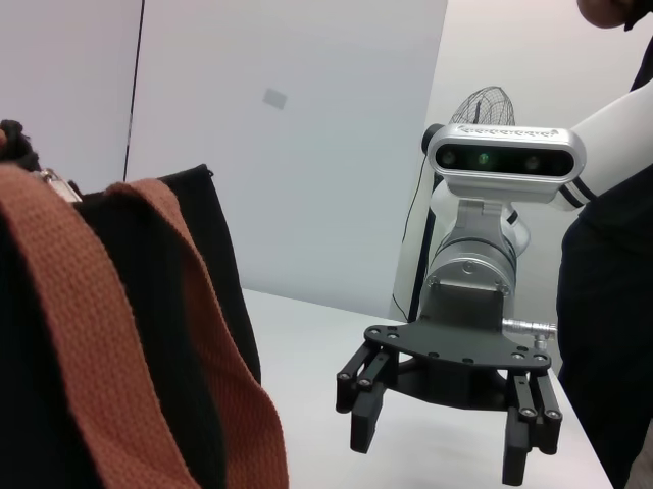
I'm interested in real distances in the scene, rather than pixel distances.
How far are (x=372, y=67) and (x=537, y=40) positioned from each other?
5.517 feet

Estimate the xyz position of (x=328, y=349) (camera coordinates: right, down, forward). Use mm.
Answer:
(9, 109, 658)

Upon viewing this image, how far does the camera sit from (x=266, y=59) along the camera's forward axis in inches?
31.28

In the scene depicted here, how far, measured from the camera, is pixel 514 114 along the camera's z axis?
2.284 m

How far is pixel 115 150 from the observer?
820mm

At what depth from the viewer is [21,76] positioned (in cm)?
63.6

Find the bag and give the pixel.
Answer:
(154, 337)

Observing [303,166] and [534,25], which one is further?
[534,25]

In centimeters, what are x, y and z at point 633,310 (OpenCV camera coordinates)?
(50.3, 10.2, 100.9)

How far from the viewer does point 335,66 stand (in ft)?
2.580

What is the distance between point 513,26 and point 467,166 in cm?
203.6

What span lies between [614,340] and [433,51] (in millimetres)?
597

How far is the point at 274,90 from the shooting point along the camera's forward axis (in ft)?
2.632

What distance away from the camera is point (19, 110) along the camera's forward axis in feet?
2.109

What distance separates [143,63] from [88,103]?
0.104 meters

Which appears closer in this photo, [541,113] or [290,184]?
[290,184]

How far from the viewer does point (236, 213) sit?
84.2 cm
